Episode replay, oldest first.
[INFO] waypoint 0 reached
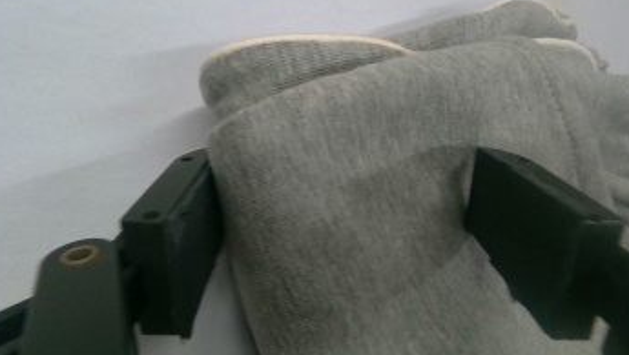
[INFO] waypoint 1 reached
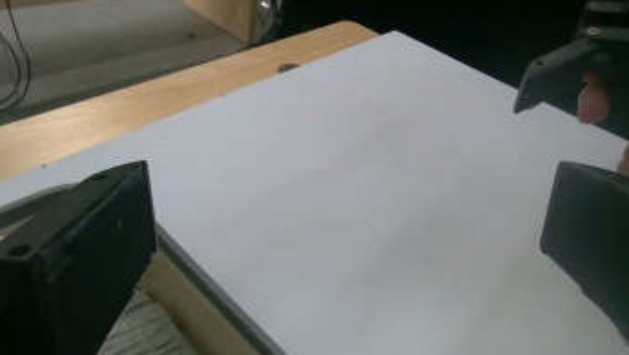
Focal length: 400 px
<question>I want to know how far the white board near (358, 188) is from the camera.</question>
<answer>39.6 centimetres</answer>
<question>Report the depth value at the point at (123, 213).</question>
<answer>7.7 centimetres</answer>
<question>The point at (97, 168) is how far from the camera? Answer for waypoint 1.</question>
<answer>35.3 centimetres</answer>
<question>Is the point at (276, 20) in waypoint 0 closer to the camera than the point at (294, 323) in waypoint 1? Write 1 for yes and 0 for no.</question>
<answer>1</answer>
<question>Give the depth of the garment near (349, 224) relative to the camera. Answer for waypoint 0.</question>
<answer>8.3 centimetres</answer>
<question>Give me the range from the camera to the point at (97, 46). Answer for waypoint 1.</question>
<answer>173.9 centimetres</answer>
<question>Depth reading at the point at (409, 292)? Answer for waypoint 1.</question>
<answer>32.0 centimetres</answer>
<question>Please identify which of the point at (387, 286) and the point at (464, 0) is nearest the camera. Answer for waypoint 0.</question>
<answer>the point at (387, 286)</answer>
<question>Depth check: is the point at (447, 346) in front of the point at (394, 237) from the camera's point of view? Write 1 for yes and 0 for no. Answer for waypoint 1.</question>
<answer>1</answer>
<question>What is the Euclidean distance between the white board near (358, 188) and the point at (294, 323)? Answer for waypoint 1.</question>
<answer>15.7 centimetres</answer>
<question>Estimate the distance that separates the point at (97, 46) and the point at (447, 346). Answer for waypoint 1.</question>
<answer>193.9 centimetres</answer>
